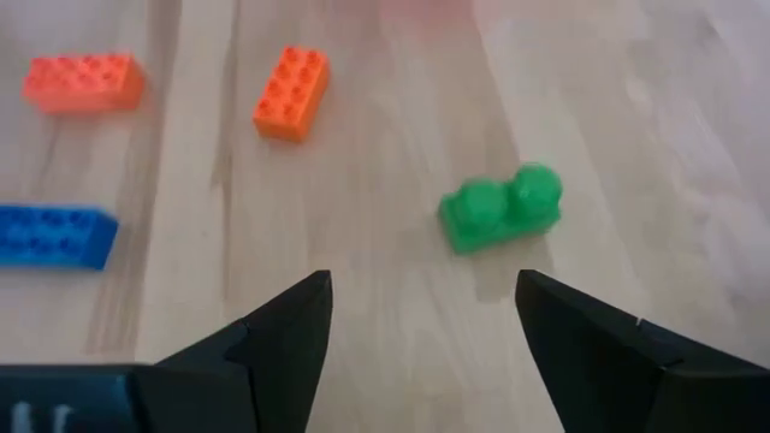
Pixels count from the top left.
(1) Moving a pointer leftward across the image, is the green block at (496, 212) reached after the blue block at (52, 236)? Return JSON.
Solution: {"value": "no"}
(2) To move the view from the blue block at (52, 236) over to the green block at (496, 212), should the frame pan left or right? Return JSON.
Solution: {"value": "right"}
